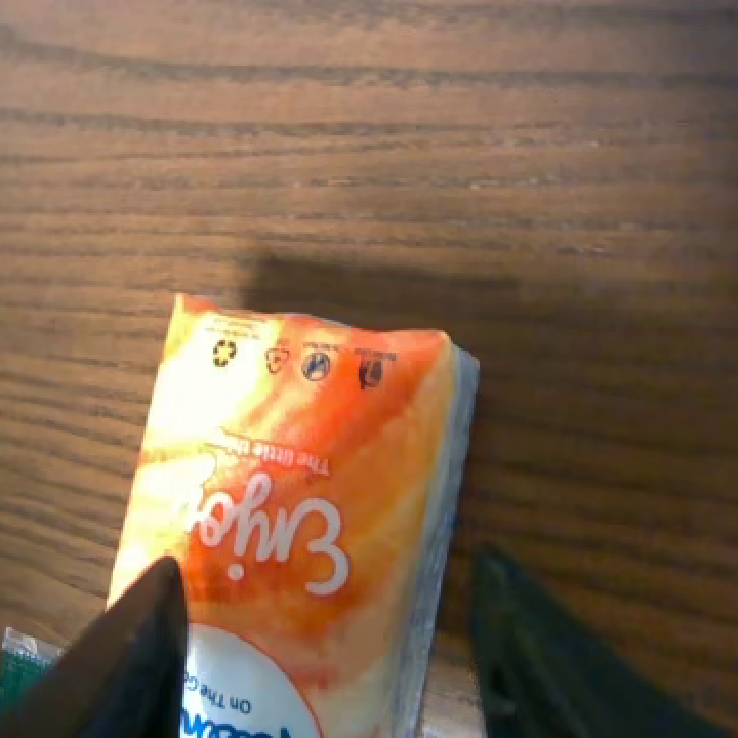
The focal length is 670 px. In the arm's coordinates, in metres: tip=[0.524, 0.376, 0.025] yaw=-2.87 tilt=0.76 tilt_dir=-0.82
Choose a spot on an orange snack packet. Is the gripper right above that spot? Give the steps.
Orange snack packet: at (306, 443)
Spot straight below the gripper: (310, 610)
Gap right in the image ≈ 0.001 m
Gap up in the image ≈ 0.023 m
Image right, in the arm's axes = (cos(yaw), sin(yaw)) = (cos(-2.87), sin(-2.87)) = (-0.963, -0.268)
Image up, in the arm's axes = (-sin(yaw), cos(yaw)) = (0.268, -0.963)
Move = gap right × image right + gap up × image up = 0.001 × (-0.963, -0.268) + 0.023 × (0.268, -0.963) = (0.005, -0.022) m
Goal = tip + move = (0.524, 0.376) + (0.005, -0.022) = (0.529, 0.354) m
Distance to move = √(0.005² + (-0.022)²) = 0.023 m
Lined up (within 0.02 m)? 0.023 ≥ 0.02, so no
